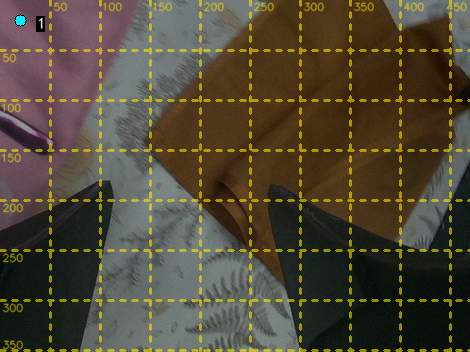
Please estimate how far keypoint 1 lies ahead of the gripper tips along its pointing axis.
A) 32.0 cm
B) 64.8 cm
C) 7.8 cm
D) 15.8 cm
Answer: C)
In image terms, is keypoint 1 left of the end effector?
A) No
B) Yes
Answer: B)
